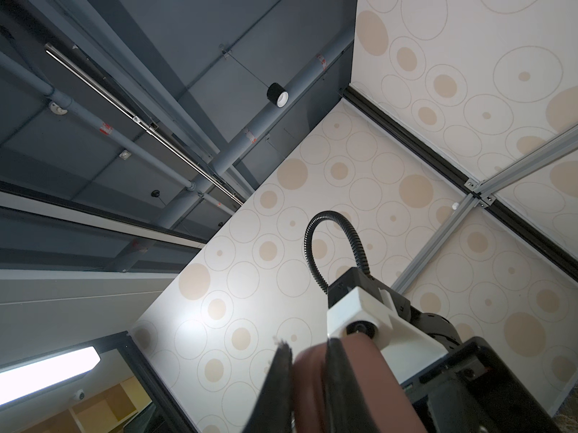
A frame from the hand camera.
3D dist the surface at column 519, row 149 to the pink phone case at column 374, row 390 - 65.6cm
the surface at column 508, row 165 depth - 55.1cm
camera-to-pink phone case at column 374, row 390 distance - 11.3cm
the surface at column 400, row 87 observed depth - 64.7cm
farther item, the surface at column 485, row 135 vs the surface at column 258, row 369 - the surface at column 258, row 369
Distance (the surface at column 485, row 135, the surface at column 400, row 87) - 24.5cm
